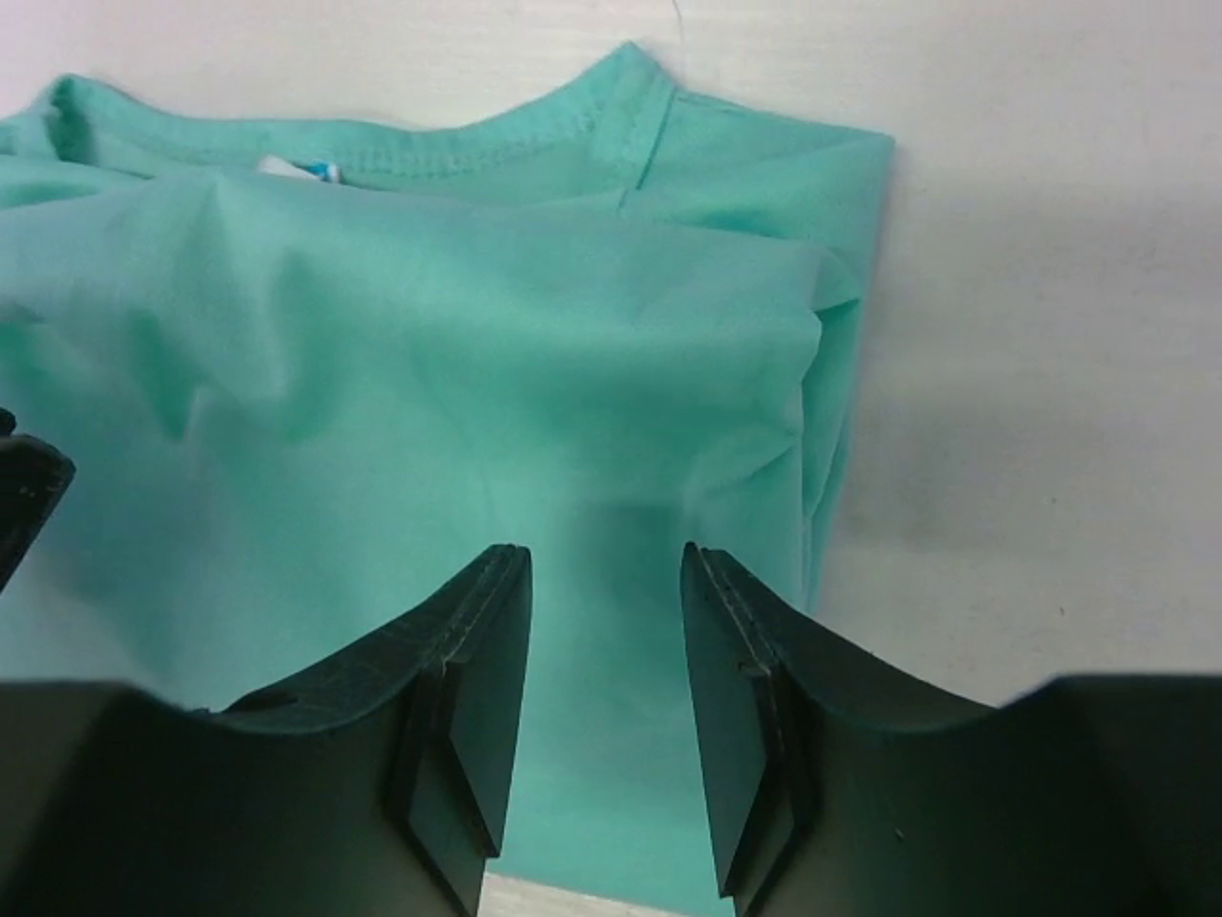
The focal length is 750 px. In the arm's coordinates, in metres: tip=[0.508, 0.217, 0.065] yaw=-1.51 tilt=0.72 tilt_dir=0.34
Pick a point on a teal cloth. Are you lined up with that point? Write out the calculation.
Teal cloth: at (562, 323)
Going straight down, the gripper lands at: (609, 529)
Error right in the image ≈ -0.006 m
Error up in the image ≈ 0.044 m
Image right, in the arm's axes = (cos(yaw), sin(yaw)) = (cos(-1.51), sin(-1.51)) = (0.061, -0.998)
Image up, in the arm's axes = (-sin(yaw), cos(yaw)) = (0.998, 0.061)
Move = error right × image right + error up × image up = -0.006 × (0.061, -0.998) + 0.044 × (0.998, 0.061) = (0.044, 0.009) m
Target = tip + move = (0.508, 0.217) + (0.044, 0.009) = (0.552, 0.226) m
Distance to move = √(0.044² + 0.009²) = 0.045 m
Lined up (within 0.02 m)? 0.045 ≥ 0.02, so no
